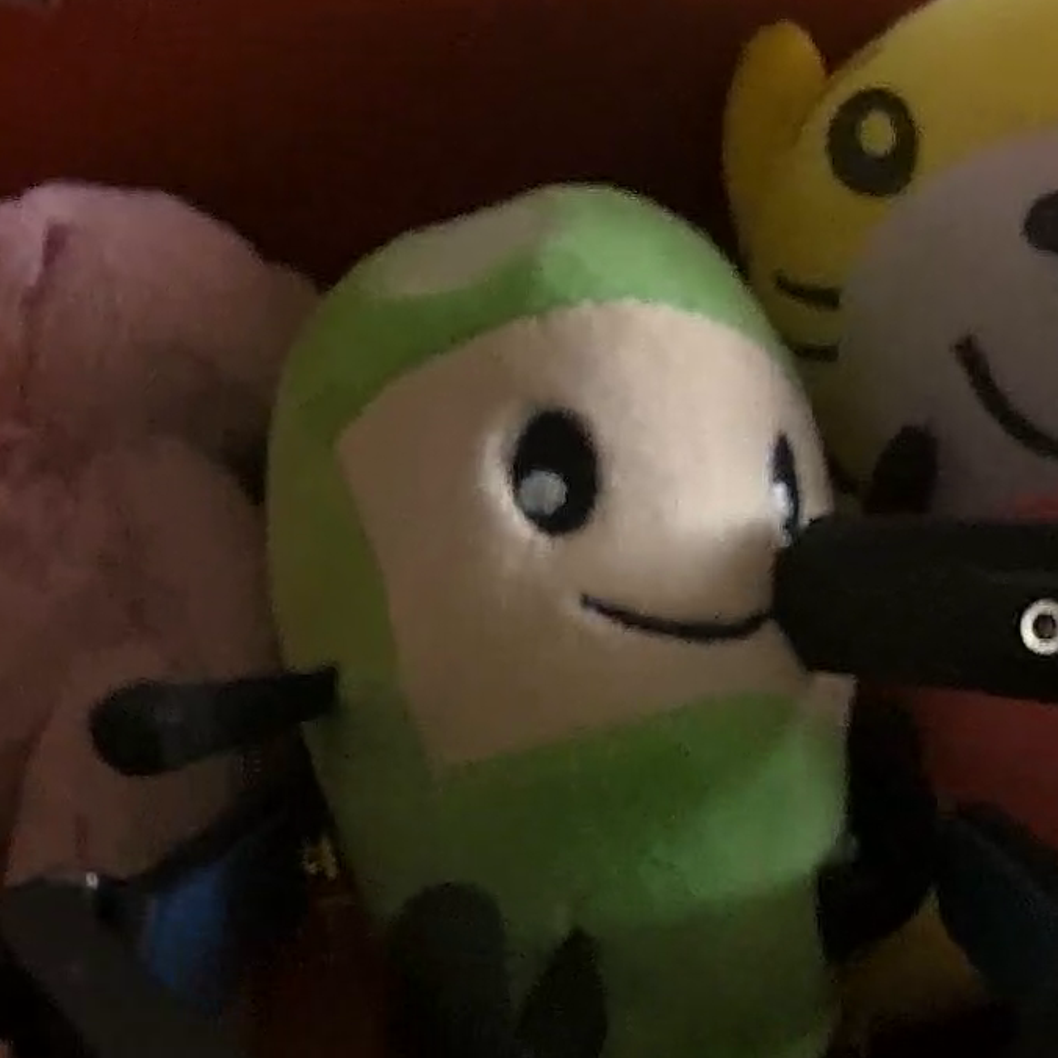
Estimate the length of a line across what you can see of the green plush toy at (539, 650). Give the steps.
Real size ≈ 10.1 cm
Endpoints: (289, 360), (835, 993)
Apparent size = √((835 - 289)² + (993 - 360)²) = 836 px
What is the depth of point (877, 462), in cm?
17.1
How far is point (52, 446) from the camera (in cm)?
15.4
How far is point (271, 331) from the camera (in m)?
0.17
